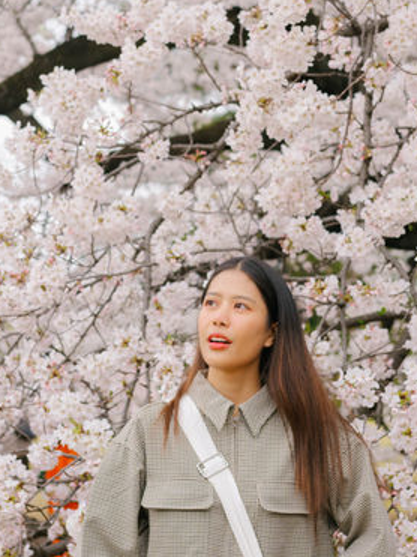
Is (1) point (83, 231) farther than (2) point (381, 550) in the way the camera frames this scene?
Yes

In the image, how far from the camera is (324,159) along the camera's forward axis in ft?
12.3

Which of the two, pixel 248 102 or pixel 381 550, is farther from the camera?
pixel 248 102

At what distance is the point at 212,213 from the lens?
12.4 feet

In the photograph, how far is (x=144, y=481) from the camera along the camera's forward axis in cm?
241

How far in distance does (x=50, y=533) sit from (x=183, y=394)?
0.81 metres

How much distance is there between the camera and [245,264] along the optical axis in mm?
2512

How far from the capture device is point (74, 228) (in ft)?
10.9

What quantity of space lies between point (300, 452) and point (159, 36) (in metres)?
1.41

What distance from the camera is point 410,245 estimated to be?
5.42 metres

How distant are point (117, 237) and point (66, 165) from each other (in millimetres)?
319

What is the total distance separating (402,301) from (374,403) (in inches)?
20.2

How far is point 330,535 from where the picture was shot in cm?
252

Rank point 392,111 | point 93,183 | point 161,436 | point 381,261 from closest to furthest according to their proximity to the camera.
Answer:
point 161,436 → point 93,183 → point 381,261 → point 392,111

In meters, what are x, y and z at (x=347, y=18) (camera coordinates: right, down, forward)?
(0.38, -0.71, 3.39)

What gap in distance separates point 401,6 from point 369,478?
1.39 metres

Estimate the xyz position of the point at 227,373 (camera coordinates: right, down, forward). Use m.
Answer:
(0.04, 0.18, 2.48)

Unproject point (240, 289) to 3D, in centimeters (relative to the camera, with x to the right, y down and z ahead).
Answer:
(6, 2, 247)

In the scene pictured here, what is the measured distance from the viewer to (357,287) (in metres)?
3.20

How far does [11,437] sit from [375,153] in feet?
4.86

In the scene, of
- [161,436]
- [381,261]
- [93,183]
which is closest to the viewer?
[161,436]

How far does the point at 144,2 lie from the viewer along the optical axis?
3519 millimetres
